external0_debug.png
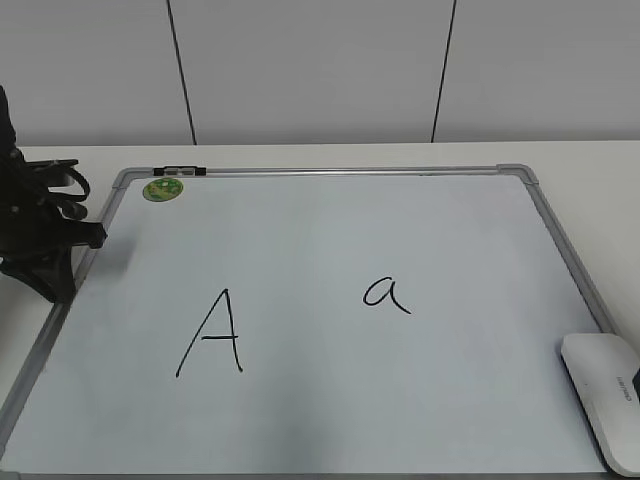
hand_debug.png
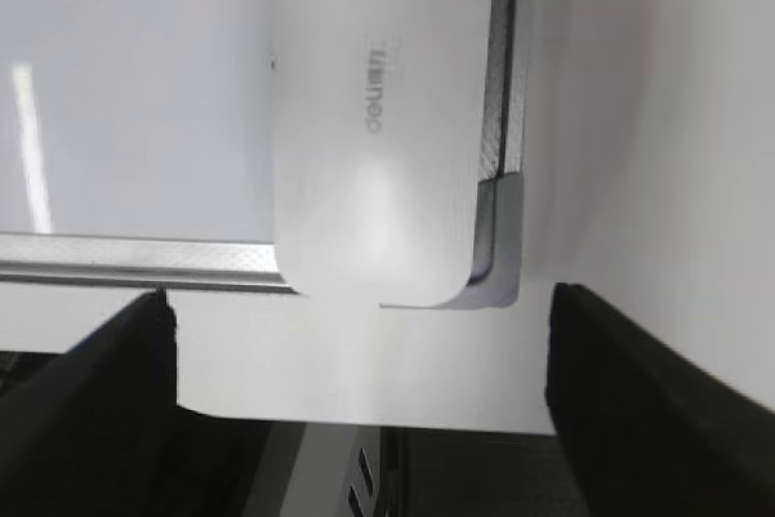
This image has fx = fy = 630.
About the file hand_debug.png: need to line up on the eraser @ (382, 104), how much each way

0.9 centimeters right, 2.0 centimeters up.

